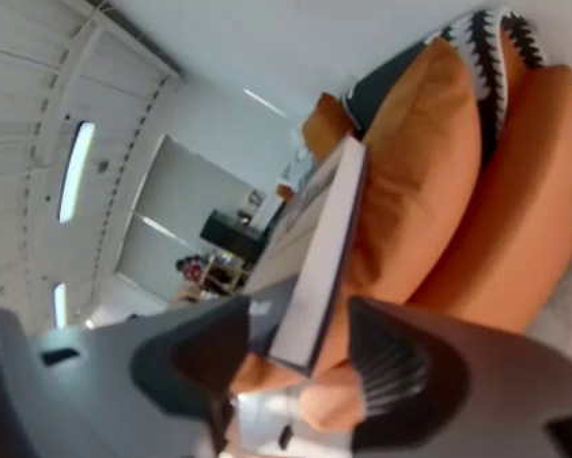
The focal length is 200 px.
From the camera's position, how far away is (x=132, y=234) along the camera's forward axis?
3766mm

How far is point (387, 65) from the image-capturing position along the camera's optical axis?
0.374 m

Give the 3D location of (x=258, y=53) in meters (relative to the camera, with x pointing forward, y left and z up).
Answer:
(0.822, 0.148, 0.895)

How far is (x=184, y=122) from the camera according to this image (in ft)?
9.812

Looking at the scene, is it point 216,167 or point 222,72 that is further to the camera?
point 216,167

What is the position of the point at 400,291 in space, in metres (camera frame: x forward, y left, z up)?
(0.177, -0.107, -0.061)

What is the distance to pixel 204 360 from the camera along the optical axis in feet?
0.235

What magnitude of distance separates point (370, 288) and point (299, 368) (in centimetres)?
9.2

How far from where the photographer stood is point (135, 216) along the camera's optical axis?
361.9 cm

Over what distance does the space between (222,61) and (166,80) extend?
2.353 metres

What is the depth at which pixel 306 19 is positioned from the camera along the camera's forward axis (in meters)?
0.411

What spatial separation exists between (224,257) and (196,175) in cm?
155.8

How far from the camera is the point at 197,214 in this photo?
368.6 cm

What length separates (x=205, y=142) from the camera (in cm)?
315.9

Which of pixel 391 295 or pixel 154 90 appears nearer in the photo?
pixel 391 295

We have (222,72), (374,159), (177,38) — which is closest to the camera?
(374,159)

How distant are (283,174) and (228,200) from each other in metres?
2.220

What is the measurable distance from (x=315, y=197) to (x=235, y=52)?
4.321 feet

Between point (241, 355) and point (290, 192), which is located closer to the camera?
point (241, 355)

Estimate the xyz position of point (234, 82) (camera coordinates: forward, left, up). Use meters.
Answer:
(1.734, 0.543, 1.483)

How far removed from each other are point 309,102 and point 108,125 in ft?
9.314

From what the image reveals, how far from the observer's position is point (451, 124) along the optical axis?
0.485ft

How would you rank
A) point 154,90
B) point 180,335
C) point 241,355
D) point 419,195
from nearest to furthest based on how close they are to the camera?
1. point 180,335
2. point 241,355
3. point 419,195
4. point 154,90
